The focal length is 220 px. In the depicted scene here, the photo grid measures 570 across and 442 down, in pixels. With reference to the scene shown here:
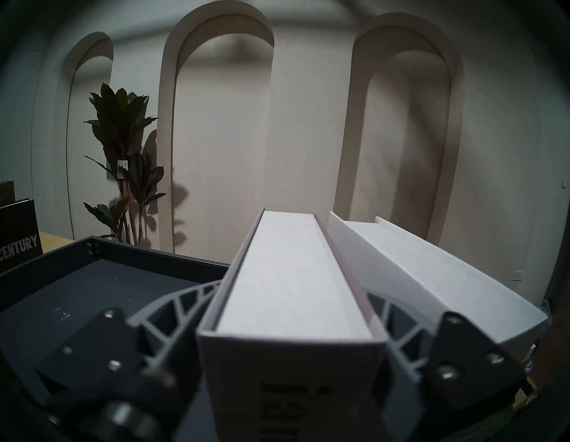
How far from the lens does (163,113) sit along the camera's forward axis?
1.465 metres

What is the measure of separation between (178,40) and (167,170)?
1003mm

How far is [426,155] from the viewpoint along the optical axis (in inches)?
57.82

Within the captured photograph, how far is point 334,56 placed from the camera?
1.217 metres

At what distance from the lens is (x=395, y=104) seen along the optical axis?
1.413 m

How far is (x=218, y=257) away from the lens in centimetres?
184.5

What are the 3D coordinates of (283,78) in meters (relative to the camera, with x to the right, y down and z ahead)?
(0.010, -0.896, 1.285)

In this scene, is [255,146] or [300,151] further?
[255,146]

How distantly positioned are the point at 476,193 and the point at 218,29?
220.3 centimetres

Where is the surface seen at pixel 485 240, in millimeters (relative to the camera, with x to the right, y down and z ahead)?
(1494, 134, 1364)

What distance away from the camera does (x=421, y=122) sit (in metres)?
1.417

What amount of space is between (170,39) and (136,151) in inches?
33.52

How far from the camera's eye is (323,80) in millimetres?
1261

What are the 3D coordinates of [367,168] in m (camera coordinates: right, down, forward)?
(0.621, -0.388, 1.541)

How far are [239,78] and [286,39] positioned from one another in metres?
0.438

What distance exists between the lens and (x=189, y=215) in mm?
1782

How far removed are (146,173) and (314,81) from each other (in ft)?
4.283

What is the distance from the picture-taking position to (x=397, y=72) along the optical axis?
4.445 ft

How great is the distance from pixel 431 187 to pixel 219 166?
1.612 m

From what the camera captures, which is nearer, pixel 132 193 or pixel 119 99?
pixel 119 99
